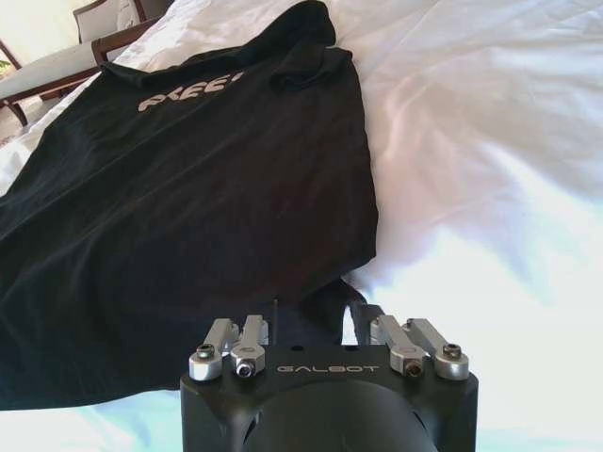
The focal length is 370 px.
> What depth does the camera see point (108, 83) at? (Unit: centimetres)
Somewhere near 67.9 cm.
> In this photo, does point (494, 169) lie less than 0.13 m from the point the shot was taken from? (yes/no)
no
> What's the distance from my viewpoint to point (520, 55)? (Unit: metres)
It's roughly 0.351 m from the lens.
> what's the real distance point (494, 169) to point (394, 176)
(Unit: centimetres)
Looks like 7.0 cm.
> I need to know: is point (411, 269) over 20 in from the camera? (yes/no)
no
